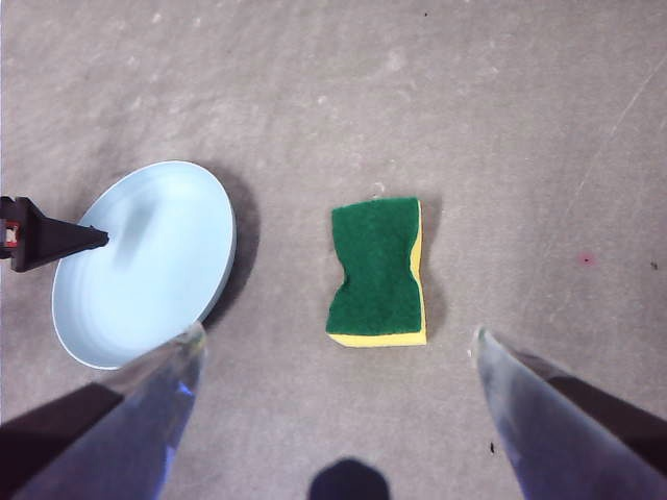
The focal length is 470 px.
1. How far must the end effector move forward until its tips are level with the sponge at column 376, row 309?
17.1 centimetres.
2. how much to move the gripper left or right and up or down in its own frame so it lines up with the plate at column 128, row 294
Left: 20.2 centimetres, down: 12.9 centimetres.
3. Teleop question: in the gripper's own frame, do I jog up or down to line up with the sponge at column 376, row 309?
Down.
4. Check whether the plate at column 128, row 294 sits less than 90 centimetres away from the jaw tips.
yep
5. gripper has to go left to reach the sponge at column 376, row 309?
nope
